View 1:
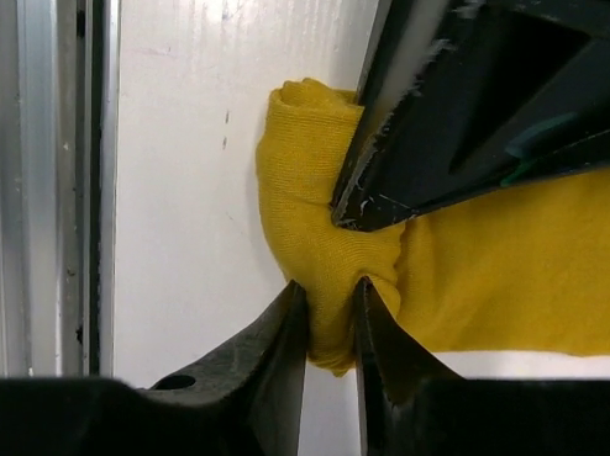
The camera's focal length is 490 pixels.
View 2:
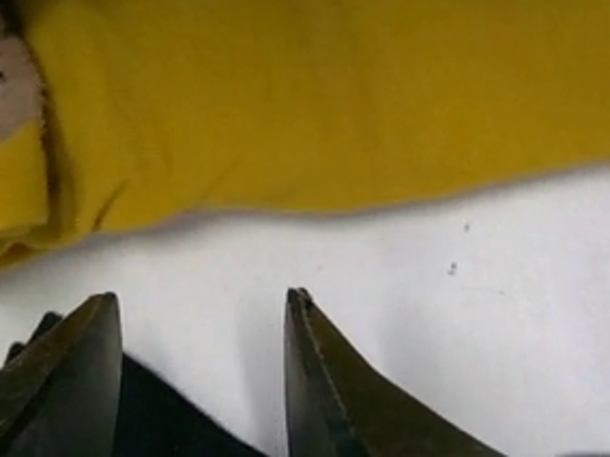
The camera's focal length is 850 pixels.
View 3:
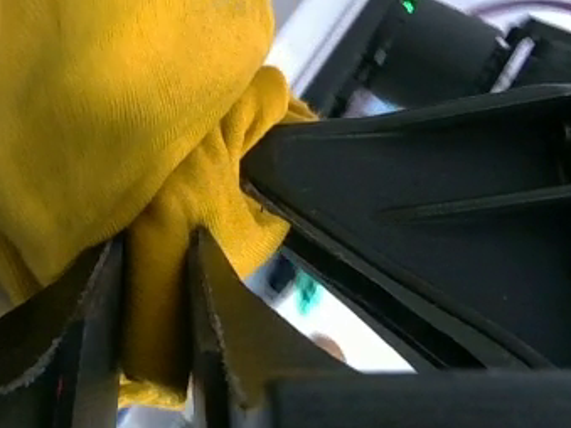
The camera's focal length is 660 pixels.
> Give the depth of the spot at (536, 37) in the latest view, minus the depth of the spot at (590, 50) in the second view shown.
171 millimetres
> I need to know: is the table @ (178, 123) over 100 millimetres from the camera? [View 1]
yep
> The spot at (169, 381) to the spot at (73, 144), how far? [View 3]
~50 millimetres
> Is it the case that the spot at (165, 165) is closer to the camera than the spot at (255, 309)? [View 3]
nope
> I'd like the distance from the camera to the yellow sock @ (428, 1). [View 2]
~182 millimetres
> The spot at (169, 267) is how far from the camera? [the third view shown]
~129 millimetres
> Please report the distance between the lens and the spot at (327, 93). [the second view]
~187 millimetres
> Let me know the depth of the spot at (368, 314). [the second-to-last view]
~200 millimetres
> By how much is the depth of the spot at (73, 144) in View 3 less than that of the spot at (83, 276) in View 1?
68 millimetres
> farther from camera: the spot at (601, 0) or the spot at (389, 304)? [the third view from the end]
the spot at (389, 304)
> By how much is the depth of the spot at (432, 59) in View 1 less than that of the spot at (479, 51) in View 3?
273 millimetres
